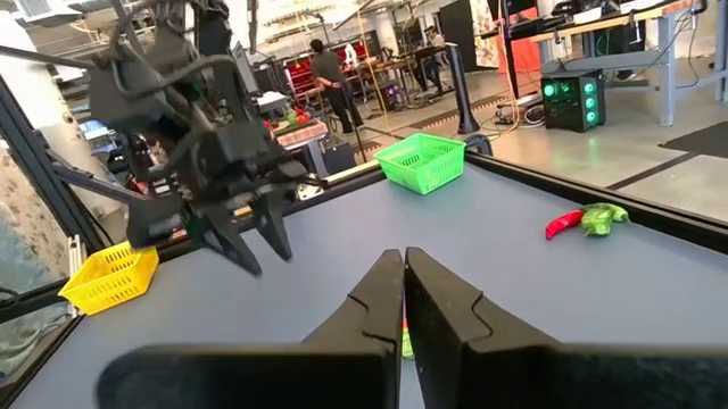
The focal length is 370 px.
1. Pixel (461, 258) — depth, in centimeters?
43.7 cm
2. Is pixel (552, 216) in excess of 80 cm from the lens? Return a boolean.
false
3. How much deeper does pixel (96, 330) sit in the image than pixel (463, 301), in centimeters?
49.9 cm
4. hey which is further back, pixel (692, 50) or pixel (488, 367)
pixel (692, 50)
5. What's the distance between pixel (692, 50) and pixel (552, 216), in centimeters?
357.5 cm
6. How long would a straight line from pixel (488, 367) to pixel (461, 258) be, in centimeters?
40.3 cm
